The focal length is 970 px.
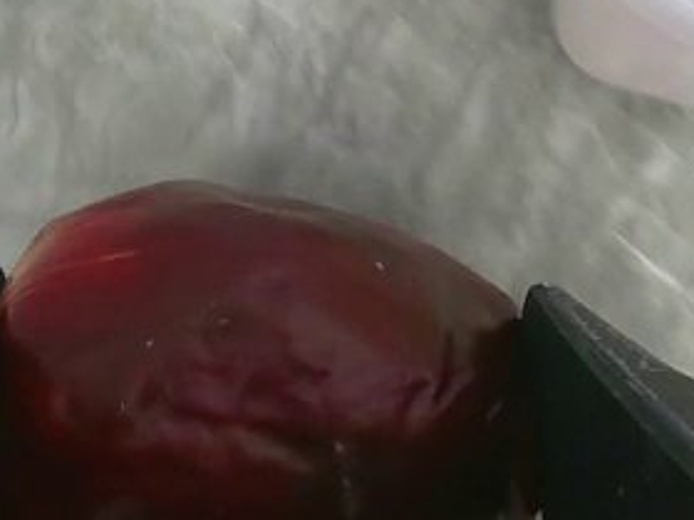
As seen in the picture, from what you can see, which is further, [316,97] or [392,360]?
[316,97]

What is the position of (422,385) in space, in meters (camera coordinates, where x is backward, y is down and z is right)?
(-0.118, 0.015, 0.009)

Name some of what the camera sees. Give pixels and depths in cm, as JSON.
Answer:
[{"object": "dark maroon fake fruit", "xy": [251, 442], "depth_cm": 11.0}]

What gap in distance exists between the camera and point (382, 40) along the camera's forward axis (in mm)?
209

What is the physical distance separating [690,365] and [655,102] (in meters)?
0.058

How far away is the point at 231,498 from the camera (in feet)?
0.360

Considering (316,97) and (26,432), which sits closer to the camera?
(26,432)

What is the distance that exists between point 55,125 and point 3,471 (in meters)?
0.097

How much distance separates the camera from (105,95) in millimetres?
200

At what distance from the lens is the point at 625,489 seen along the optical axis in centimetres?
10.7

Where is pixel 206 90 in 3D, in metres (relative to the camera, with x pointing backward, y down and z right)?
(-0.203, -0.036, -0.030)

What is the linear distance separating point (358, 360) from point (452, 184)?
3.87 inches

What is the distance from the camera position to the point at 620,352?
0.118 meters

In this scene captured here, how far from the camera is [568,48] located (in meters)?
0.204

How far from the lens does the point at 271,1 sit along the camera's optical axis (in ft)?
0.681

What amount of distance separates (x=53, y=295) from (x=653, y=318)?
5.28 inches

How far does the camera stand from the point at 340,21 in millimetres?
209
